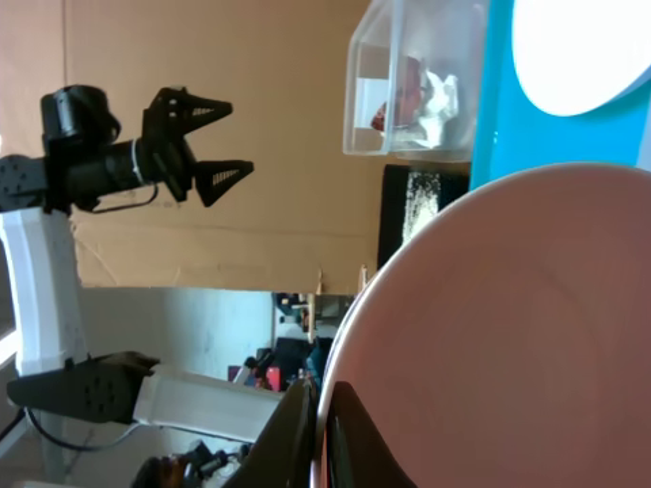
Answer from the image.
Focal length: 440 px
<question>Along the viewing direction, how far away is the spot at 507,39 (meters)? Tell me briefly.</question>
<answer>It's about 0.411 m away.</answer>
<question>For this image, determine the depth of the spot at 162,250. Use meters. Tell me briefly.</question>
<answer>I'd estimate 1.000 m.</answer>
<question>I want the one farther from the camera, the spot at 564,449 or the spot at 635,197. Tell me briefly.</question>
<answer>I'd go with the spot at 564,449.</answer>
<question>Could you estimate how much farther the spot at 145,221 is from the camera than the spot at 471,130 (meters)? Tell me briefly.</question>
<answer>I'd say 0.507 m.</answer>
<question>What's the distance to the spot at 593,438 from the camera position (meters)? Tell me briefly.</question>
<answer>I'd estimate 0.139 m.</answer>
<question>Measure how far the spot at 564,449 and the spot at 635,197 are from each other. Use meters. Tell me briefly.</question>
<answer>Approximately 0.080 m.</answer>
